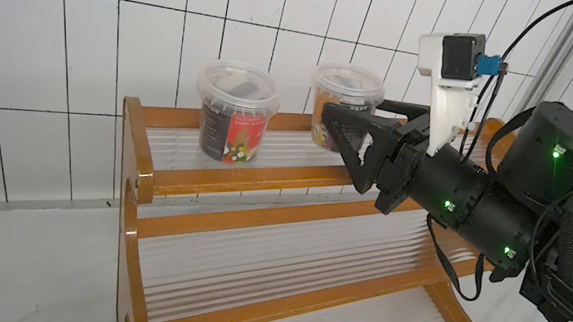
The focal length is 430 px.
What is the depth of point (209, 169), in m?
0.360
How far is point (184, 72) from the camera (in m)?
0.593
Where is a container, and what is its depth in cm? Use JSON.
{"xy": [239, 96], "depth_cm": 34.9}
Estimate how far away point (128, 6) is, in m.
0.506
